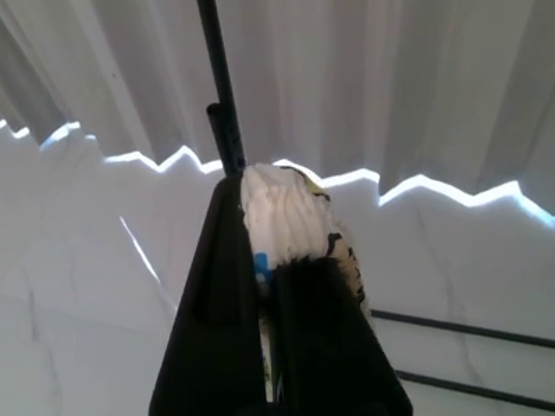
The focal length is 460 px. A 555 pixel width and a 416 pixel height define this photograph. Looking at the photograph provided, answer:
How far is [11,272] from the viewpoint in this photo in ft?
4.468

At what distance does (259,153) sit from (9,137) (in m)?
1.066

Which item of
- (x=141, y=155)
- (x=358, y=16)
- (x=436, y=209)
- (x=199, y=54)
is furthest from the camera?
(x=141, y=155)

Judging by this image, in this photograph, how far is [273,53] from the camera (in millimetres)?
1195

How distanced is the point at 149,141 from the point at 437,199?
92.6cm

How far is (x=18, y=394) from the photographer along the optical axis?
1.133 metres

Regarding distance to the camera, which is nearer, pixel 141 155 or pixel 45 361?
pixel 45 361

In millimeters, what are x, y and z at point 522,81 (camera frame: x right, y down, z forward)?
(555, -291, 1117)

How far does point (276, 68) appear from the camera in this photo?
123.3 cm

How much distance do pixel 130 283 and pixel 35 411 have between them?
0.414 meters

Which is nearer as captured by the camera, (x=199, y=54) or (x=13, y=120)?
(x=199, y=54)

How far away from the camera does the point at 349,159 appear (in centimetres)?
142.5

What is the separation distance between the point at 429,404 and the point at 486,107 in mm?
714

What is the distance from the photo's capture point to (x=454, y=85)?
117.1 centimetres

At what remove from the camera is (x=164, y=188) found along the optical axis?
1505 mm

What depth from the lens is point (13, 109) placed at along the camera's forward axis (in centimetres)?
159.6

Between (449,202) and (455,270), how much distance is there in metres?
0.217

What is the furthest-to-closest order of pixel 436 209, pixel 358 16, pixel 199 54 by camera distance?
pixel 436 209, pixel 199 54, pixel 358 16

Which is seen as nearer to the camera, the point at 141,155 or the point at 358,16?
the point at 358,16

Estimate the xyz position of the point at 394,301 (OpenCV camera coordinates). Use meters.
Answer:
(0.300, 0.244, 1.244)

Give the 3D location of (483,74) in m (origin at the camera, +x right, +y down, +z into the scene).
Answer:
(0.473, -0.312, 1.122)

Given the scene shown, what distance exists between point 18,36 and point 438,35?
1261mm

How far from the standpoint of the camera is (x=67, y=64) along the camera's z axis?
4.398ft
